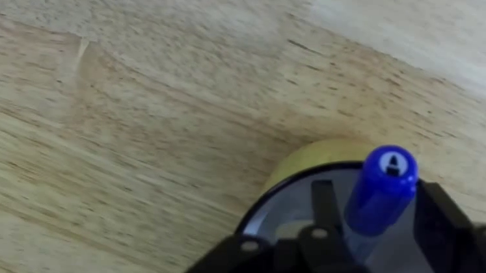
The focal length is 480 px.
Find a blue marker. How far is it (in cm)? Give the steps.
Pixel: (377, 205)
Edges: (352, 193), (401, 213)
Apparent span = sqrt((401 - 352)^2 + (213 - 193)^2) = 53 px
Physical span: about 1.7 cm
Distance from the camera = focal length * physical span / apparent span = 480 * 1.7 / 53 = 15.4 cm
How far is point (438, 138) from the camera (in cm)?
25.2
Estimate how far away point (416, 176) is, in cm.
14.8
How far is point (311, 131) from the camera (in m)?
0.254
